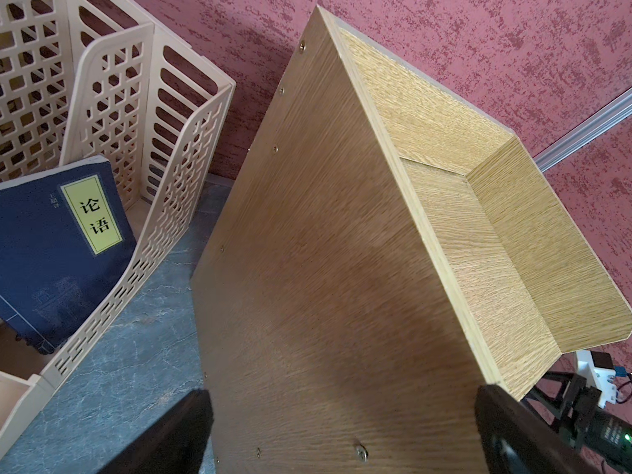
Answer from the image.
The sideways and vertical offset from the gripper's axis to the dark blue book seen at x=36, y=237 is 28.9 cm to the left and 2.6 cm down.
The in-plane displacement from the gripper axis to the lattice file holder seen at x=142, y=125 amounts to 24.3 cm to the left and 5.5 cm up.
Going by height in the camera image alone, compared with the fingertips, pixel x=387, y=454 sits lower.
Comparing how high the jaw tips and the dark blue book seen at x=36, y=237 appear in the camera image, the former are lower.
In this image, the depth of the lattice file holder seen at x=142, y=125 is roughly 33.6 cm.
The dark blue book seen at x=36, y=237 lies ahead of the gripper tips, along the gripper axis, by 17.2 cm.
